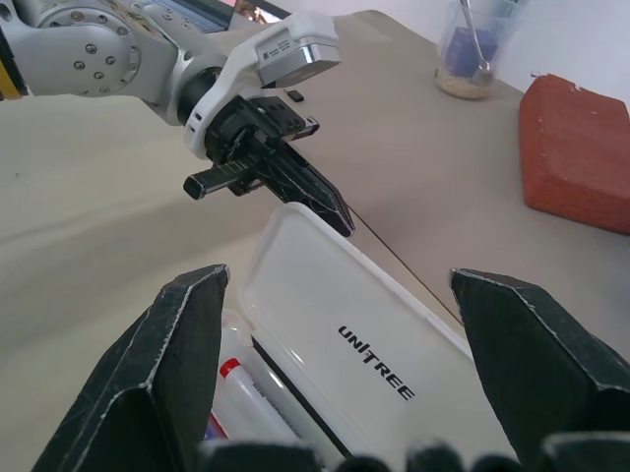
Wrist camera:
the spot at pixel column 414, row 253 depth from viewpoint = 35 cm.
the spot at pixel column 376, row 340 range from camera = 21 cm.
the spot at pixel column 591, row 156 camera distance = 40 cm.
